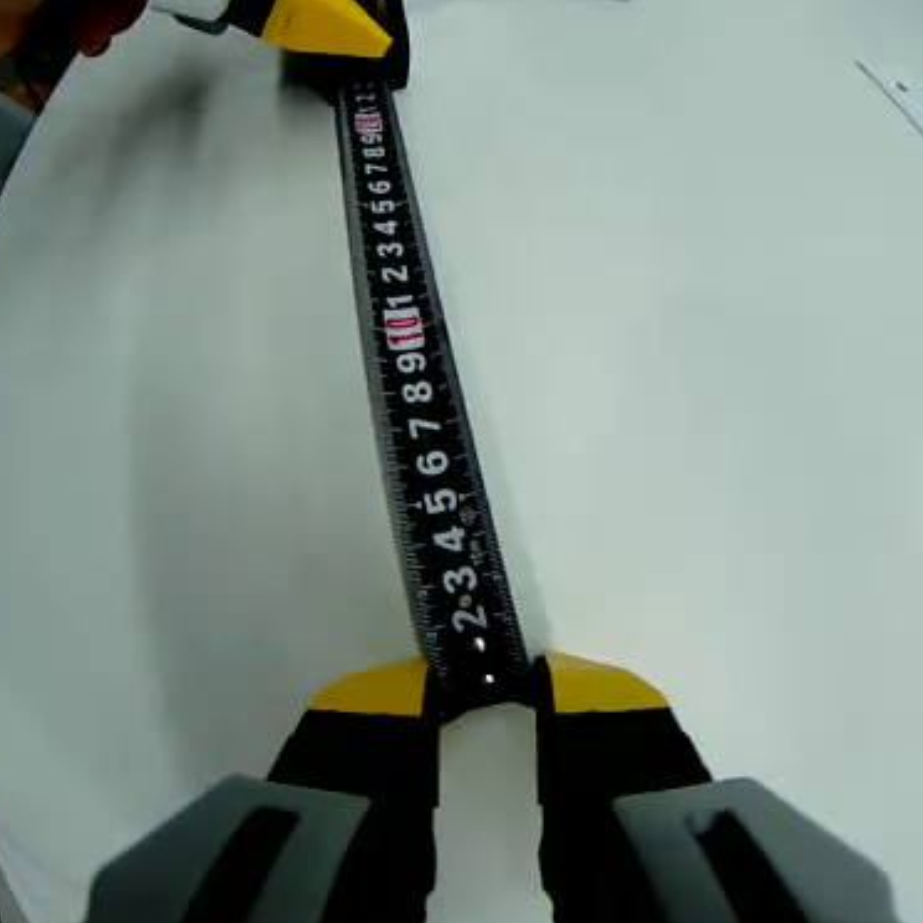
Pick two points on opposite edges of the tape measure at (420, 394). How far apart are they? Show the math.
Physical span ≈ 2.2 cm
Edge pixels: (372, 406), (457, 385)
Span in the image = √((457 - 372)² + (406 - 385)²) = 88 px
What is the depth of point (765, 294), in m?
0.164
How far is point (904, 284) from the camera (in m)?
0.167
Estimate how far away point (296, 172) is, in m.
0.188
